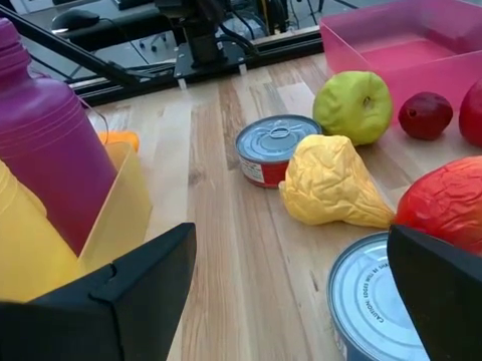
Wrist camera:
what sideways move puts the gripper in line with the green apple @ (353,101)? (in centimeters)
7 cm right, approximately.
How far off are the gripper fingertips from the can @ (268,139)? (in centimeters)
The fingertips are 22 cm from the can @ (268,139).
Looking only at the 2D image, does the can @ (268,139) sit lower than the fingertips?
No.
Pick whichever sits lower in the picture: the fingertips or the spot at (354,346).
The spot at (354,346) is lower in the picture.
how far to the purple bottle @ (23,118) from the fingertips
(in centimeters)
Distance is 19 cm.
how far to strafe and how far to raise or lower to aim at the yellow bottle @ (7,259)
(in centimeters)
Adjust 14 cm left and 4 cm down.
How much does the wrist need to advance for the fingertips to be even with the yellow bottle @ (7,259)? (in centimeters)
Approx. 4 cm.
